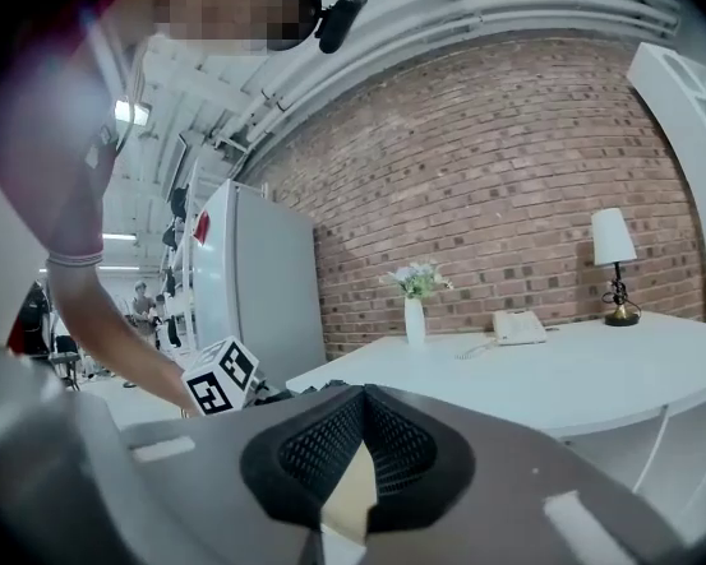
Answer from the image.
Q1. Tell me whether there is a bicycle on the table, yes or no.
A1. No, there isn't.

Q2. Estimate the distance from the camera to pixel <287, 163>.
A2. ~151.4 cm

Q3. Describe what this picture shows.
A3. A gripper is in the foreground with a person's arm beside it, in a room with a white table, a refrigerator-like cabinet and a brick wall.

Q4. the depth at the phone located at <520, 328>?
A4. ~49.4 cm

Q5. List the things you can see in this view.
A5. A lamp, a corded phone, a vase of flowers, a white table, a cube with black-and-white markers, a tall grey cabinet or fridge, a brick wall, people and a gripper.

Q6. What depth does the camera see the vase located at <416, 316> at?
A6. ~70.8 cm

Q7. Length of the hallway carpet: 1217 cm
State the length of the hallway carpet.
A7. 1217 cm

